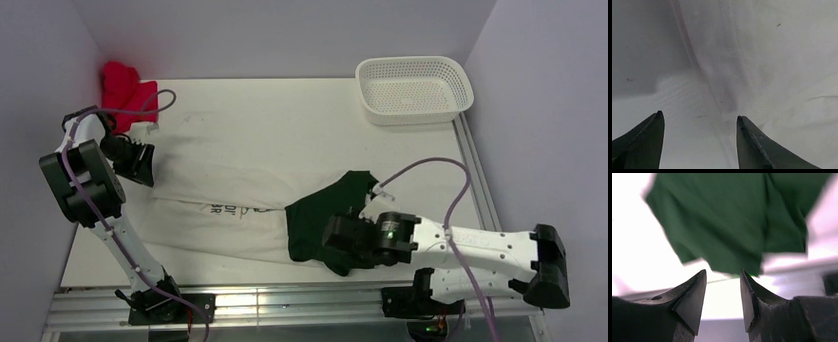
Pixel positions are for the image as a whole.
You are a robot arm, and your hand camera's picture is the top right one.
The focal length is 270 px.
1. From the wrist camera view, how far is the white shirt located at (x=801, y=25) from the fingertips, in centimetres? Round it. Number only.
8
